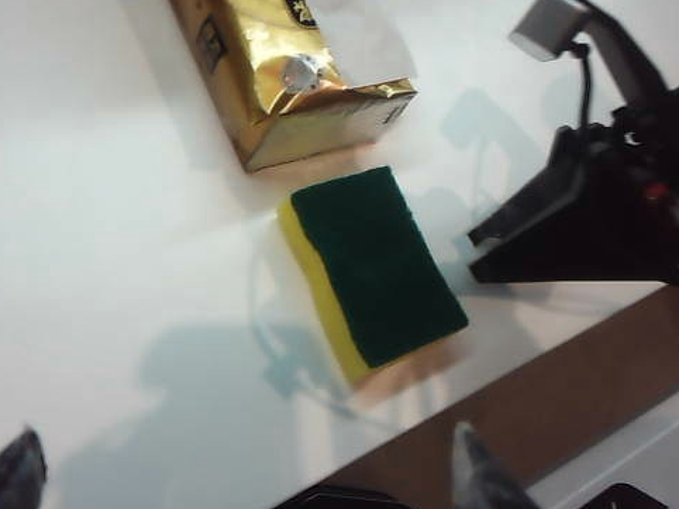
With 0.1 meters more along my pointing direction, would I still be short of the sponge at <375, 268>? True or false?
True.
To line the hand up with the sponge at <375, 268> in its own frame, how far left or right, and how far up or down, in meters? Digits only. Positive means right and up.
(0.043, -0.119)
